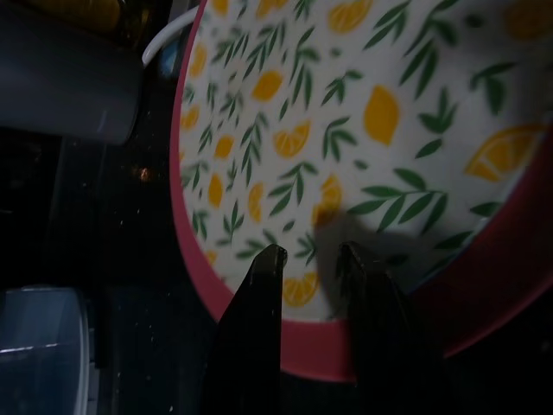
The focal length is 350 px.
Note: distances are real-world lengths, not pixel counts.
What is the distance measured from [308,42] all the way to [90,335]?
0.40 metres

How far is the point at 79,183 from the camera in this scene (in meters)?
0.50

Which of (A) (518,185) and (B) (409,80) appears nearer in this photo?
(A) (518,185)

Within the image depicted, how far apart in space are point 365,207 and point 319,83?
61mm

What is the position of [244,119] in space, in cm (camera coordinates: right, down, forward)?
(-2.0, -4.7, 18.7)

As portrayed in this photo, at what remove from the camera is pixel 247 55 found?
0.20 meters

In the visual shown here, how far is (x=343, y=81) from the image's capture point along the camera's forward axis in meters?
0.14

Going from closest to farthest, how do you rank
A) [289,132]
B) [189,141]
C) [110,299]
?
[289,132] → [189,141] → [110,299]

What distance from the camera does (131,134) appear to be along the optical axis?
396 millimetres

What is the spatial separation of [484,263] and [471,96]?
0.05 metres

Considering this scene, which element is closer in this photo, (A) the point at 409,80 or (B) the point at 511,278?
(B) the point at 511,278

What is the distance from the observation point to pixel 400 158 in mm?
115

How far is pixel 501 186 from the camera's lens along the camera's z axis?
0.09 meters

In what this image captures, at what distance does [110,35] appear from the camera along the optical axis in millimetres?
421

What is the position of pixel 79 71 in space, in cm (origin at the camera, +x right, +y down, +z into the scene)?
(-20.1, -13.5, 34.4)

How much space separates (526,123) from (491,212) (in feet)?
0.08

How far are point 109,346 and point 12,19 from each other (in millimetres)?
327

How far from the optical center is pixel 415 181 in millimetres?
109

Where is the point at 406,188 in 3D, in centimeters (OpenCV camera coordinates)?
(4.0, -0.6, 11.1)

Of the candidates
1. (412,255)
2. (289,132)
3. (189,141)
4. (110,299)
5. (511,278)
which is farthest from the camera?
(110,299)

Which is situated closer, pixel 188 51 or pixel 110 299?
pixel 188 51

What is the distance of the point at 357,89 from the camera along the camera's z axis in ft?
0.44

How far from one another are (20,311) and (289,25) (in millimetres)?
426
